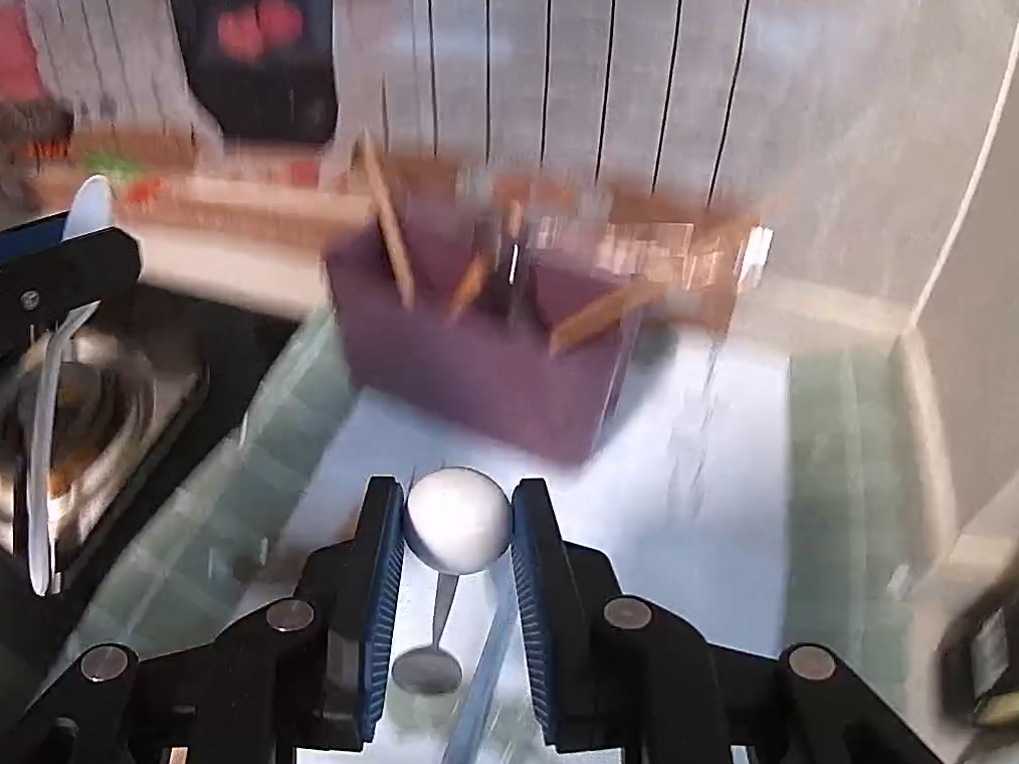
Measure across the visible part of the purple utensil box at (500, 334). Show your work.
True size ≈ 18.2 cm
Edges: (327, 267), (621, 382)
Size in pixels = √((621 - 327)² + (382 - 267)²) = 316 px
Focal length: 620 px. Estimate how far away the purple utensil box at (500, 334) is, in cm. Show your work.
Distance from the camera = focal length × true size / size in pixels = 620 × 18.2 / 316 = 35.7 cm
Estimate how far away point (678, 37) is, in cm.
33.1
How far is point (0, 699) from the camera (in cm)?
24.8
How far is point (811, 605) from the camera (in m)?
0.289
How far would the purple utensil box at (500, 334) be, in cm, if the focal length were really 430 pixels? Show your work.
Distance from the camera = focal length × true size / size in pixels = 430 × 18.2 / 316 = 24.8 cm
